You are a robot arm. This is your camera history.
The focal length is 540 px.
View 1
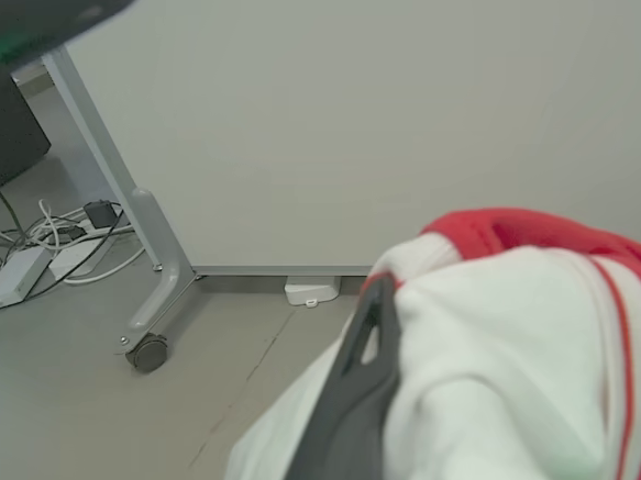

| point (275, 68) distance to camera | 728 mm |
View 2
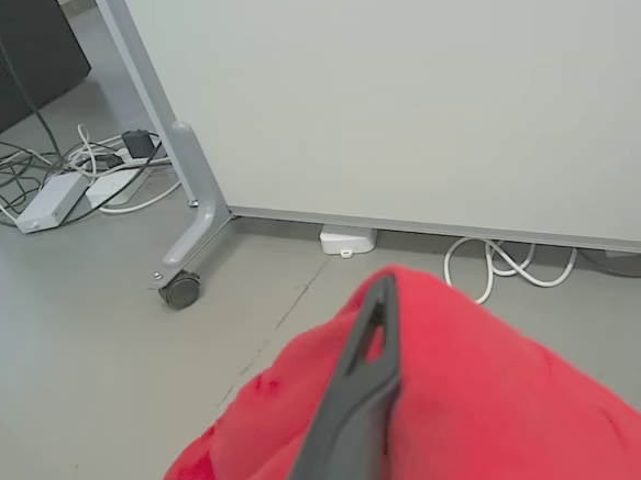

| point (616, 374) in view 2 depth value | 610 mm |
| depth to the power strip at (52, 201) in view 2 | 1315 mm |
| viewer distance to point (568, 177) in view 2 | 659 mm |
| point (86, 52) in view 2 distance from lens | 2406 mm |
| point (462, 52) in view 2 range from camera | 627 mm |
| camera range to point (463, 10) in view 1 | 595 mm |
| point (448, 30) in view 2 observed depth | 618 mm |
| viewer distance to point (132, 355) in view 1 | 906 mm |
